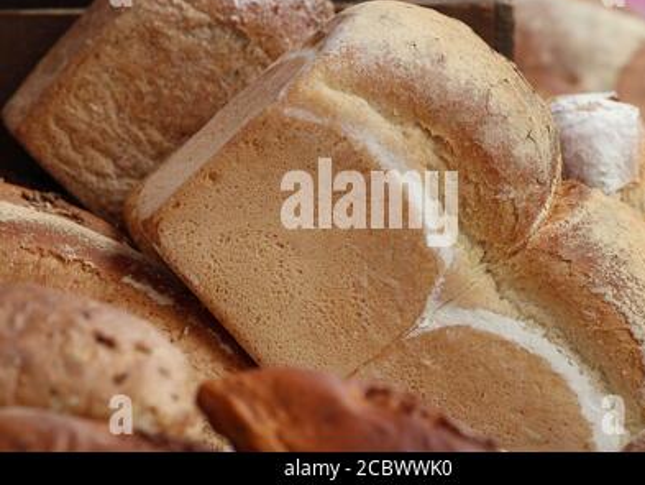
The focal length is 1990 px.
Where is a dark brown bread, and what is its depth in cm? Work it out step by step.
Position in the image: (327, 415)
Endpoints: (199, 398), (494, 448)
Apparent size = √((494 − 199)² + (448 − 398)²) = 299 px
True size ≈ 9.2 cm
Depth = focal length × true size / apparent size = 1990 × 9.2 / 299 = 61.2 cm
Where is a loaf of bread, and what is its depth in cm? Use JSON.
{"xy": [402, 293], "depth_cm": 81.3}
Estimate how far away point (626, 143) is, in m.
0.934
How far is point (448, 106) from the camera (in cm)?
81.4
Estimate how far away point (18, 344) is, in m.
0.636
